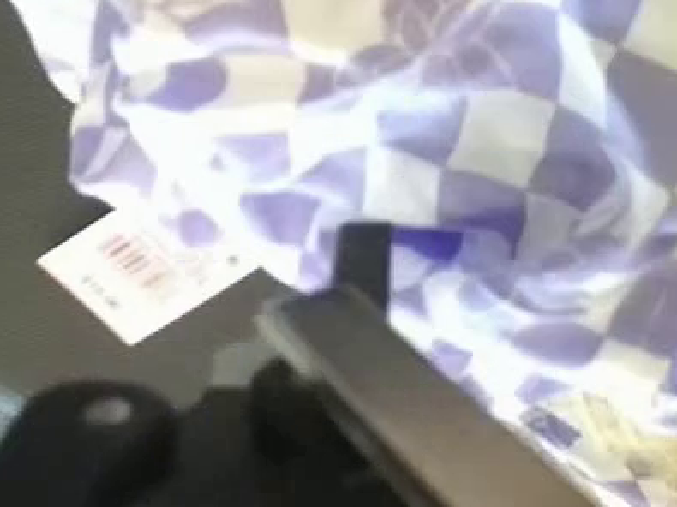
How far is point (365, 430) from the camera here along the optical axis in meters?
0.103

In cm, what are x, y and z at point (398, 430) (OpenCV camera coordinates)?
(0.5, 1.4, 10.2)

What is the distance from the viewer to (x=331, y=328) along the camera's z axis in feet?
0.390

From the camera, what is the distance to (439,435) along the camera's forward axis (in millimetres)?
101

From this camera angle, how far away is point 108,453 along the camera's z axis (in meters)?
0.107

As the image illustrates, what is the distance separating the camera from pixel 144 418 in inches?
4.41

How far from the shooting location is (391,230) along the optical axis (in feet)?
0.526

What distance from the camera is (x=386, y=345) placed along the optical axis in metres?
0.115

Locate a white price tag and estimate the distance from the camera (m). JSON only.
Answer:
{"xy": [141, 271], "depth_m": 0.368}

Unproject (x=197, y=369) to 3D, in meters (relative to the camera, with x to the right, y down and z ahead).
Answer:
(-0.042, 0.034, 0.391)

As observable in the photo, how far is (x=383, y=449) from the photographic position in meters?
0.100
